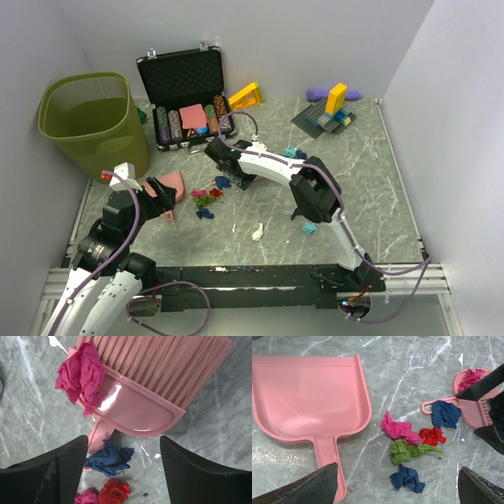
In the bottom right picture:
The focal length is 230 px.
Query: How much left-right adjustment before the fingers are lined up with the pink dustpan @ [309, 392]?
Result: left by 12.8 cm
Query: Tool tip moves 10 cm along its heading. Still short of the pink dustpan @ [309, 392] afterwards? Answer yes or no.
Result: yes
